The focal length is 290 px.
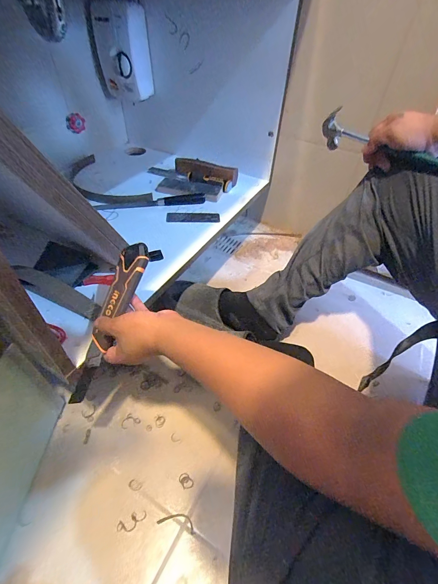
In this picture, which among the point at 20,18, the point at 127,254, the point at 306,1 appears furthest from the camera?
the point at 306,1

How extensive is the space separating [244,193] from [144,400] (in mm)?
611

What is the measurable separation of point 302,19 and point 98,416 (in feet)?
3.08

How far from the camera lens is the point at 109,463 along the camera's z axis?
1.606 feet

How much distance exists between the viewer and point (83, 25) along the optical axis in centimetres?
68.7

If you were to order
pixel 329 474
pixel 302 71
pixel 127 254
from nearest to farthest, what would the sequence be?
pixel 329 474 → pixel 127 254 → pixel 302 71

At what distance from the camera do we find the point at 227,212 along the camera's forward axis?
0.76 meters

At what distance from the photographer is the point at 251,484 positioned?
298 mm

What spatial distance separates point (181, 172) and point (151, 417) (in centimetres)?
69.1

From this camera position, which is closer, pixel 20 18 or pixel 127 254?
pixel 127 254

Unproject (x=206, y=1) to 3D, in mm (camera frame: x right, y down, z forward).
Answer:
(-26, -605, 593)

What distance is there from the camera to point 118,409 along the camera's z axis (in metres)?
0.55

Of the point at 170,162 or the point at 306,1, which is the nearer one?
the point at 306,1

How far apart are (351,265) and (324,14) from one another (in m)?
0.57

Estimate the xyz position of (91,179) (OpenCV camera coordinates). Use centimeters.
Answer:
(-41.0, -36.0, 91.4)

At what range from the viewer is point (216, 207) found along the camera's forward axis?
77.7 cm

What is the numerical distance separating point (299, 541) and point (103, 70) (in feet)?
3.70

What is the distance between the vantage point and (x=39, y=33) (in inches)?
22.75

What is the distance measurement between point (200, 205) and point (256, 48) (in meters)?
0.44

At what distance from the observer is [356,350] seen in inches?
26.02

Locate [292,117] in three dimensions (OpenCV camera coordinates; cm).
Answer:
(19.4, -46.3, 75.8)

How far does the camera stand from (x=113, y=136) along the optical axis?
107.9cm

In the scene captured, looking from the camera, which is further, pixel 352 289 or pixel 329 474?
pixel 352 289
